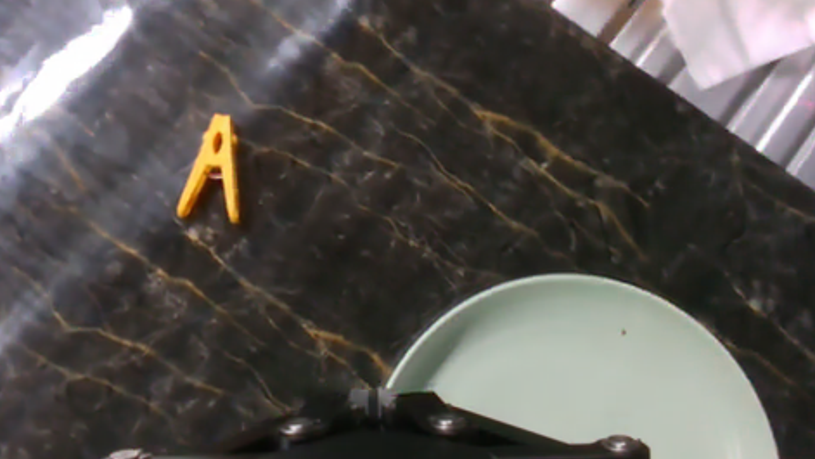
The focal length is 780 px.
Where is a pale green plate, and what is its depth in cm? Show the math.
Pixel: (564, 354)
Opposite edges: (453, 310), (777, 456)
Size in the image = sqrt((777 - 453)**2 + (456 - 310)**2) = 355 px
True size ~ 16.9 cm
Depth = focal length * true size / size in the image = 780 * 16.9 / 355 = 37.1 cm
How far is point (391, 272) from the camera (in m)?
0.408
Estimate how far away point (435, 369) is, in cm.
39.1
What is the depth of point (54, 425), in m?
0.389
